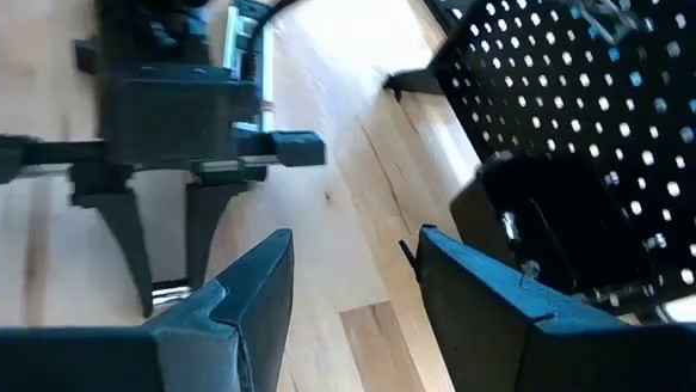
Current distance from fingertips to the peg board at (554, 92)? In meters, please. Answer in JSON.
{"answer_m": 0.302}
